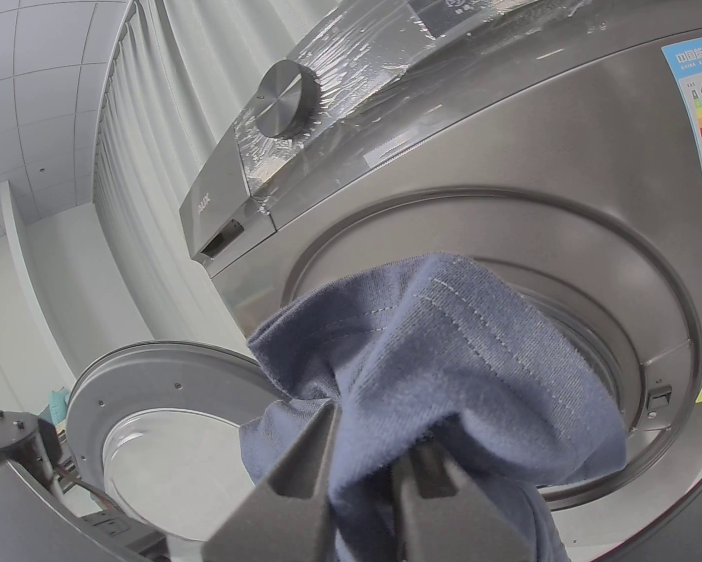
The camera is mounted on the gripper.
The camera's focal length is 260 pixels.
distance from camera to the spot at (303, 211) in cm? Answer: The distance from the camera to the spot at (303, 211) is 20.9 centimetres.
Depth reading at the spot at (174, 100) in cm? Answer: The image puts the spot at (174, 100) at a depth of 97.9 centimetres.
in the picture how much farther away the spot at (231, 115) is than the spot at (522, 209)
Measure in cm. Answer: The distance from the camera to the spot at (231, 115) minus the distance to the spot at (522, 209) comes out to 71.1 centimetres.
